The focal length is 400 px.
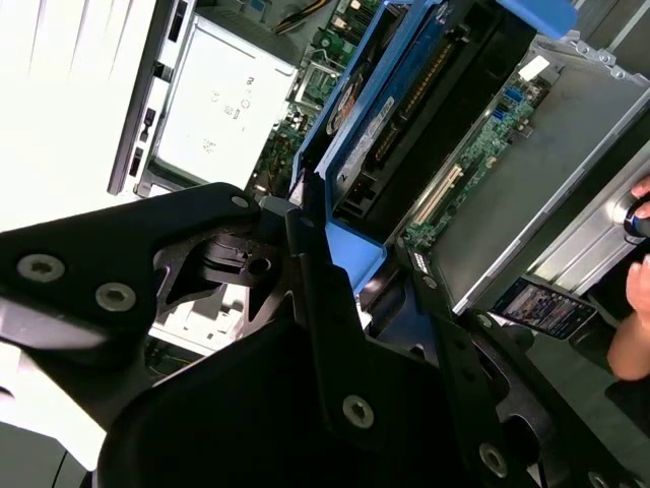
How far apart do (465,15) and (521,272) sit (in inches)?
12.10

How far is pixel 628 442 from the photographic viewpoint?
2036mm

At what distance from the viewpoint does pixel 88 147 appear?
0.312 metres

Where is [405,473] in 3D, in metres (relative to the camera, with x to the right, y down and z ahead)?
(0.013, 0.037, 0.064)

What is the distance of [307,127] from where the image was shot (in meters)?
0.450

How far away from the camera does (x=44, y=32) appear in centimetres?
26.9

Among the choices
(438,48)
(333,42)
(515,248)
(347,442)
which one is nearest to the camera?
(347,442)

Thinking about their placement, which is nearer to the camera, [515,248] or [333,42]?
[515,248]

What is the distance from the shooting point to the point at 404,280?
0.129m

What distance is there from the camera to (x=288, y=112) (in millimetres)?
442

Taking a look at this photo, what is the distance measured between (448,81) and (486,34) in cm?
1.5

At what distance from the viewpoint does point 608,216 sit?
1.736 feet

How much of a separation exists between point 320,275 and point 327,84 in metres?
0.376

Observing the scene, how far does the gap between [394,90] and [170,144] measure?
0.246 metres

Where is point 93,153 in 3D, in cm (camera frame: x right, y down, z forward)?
(-18.0, -7.0, 31.3)

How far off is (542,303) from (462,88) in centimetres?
57.5

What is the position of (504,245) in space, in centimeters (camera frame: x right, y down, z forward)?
(16.6, 0.3, 36.7)

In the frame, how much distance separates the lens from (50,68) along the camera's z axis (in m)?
0.282

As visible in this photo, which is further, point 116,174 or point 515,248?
point 515,248

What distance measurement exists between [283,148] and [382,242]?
13.86 inches

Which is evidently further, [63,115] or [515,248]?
[515,248]

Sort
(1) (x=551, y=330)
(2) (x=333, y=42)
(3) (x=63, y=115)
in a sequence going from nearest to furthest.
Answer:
(3) (x=63, y=115) < (2) (x=333, y=42) < (1) (x=551, y=330)

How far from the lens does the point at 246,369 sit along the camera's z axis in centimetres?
7.0
